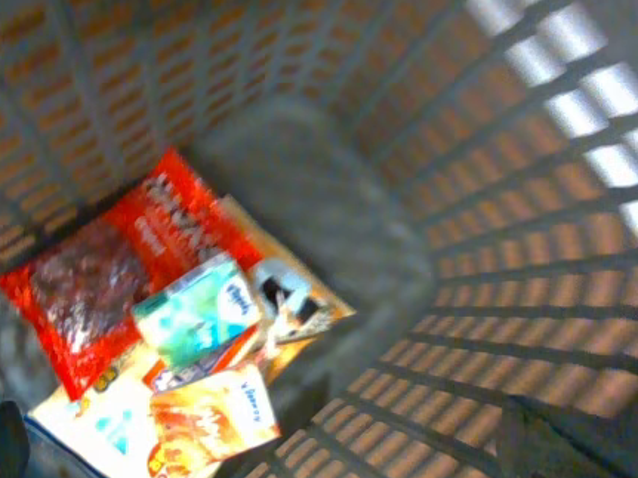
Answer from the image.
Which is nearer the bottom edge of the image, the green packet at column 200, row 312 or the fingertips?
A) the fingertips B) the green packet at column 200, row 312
A
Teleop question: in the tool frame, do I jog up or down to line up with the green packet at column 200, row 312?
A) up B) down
B
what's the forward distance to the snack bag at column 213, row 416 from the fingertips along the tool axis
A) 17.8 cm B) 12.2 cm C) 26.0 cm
A
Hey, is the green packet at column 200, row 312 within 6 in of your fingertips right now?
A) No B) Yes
A
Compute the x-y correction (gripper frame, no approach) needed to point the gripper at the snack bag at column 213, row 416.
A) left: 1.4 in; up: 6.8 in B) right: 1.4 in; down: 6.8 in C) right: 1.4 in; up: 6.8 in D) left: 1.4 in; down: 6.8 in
D
